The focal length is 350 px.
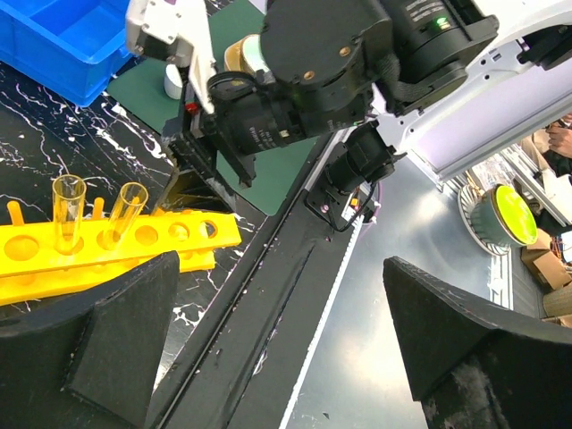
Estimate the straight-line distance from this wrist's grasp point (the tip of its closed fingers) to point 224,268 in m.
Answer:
0.325

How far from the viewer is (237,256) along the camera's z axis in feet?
1.568

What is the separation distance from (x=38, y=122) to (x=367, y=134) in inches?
17.17

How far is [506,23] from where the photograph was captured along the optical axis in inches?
9.94

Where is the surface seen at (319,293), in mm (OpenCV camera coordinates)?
(48, 114, 524)

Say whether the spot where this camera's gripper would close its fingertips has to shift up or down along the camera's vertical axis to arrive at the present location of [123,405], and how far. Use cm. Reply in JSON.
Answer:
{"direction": "down", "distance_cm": 3.4}

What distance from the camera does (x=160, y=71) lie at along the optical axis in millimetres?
537

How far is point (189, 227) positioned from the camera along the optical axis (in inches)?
14.04

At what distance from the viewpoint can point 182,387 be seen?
37.3cm

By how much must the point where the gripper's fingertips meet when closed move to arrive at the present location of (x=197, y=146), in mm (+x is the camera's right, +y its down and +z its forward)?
(-63, -71, 100)

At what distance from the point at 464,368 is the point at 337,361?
1.442 feet

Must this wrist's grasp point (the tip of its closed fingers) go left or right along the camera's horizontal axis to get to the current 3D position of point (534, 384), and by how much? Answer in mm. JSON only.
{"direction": "right", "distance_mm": 46}

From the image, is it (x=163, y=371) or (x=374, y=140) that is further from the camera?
(x=374, y=140)

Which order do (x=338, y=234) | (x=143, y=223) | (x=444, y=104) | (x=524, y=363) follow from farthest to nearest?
1. (x=338, y=234)
2. (x=444, y=104)
3. (x=143, y=223)
4. (x=524, y=363)

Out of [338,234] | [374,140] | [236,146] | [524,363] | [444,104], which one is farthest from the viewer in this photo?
[338,234]

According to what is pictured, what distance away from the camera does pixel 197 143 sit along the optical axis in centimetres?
25.0

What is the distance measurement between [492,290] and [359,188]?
1.365 ft

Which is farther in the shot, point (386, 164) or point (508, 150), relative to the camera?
point (508, 150)

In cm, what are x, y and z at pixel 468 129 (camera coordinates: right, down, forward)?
(42.3, -20.7, 80.6)

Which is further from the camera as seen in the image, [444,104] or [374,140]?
[374,140]

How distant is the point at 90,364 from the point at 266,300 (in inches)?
15.76

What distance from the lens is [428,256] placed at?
0.720 meters

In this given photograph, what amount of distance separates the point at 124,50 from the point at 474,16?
397 mm

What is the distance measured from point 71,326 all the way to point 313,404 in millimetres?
437

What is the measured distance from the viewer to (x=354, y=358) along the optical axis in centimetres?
50.9

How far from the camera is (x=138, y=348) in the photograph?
10.7 cm

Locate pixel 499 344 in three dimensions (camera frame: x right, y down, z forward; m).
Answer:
(0.044, 0.026, 0.071)
